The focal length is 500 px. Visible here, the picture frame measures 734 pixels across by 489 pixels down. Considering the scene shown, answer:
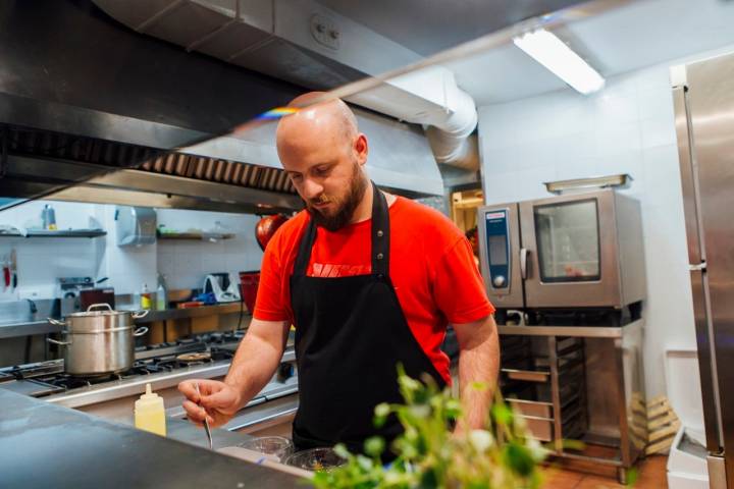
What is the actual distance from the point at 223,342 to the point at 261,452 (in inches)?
81.0

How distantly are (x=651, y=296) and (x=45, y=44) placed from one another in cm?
371

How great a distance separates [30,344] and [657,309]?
14.7 feet

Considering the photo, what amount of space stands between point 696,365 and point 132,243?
457 centimetres

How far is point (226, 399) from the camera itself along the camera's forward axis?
3.88 ft

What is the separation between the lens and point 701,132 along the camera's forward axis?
7.07ft

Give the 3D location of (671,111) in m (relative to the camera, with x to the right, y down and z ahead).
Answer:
(2.08, -0.91, 3.39)

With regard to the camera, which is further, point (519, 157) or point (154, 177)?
point (519, 157)

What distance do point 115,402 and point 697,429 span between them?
3093 millimetres

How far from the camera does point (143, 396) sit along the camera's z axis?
130cm

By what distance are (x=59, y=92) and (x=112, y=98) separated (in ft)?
0.52

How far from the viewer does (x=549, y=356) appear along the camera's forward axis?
325cm

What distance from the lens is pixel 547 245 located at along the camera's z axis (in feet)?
11.1

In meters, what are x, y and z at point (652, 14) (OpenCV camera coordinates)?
(1.54, -1.24, 2.67)

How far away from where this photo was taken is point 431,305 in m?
1.33

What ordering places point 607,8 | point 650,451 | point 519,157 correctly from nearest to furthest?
point 607,8 → point 650,451 → point 519,157

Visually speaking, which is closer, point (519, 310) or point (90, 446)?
point (90, 446)

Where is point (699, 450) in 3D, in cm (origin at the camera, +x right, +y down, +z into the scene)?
(174, 108, 260)

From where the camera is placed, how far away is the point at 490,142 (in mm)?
4223

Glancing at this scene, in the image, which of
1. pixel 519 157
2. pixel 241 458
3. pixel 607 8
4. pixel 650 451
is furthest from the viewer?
pixel 519 157

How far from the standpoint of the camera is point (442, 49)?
559mm

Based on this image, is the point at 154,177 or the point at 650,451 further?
the point at 650,451

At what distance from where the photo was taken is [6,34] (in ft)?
4.54
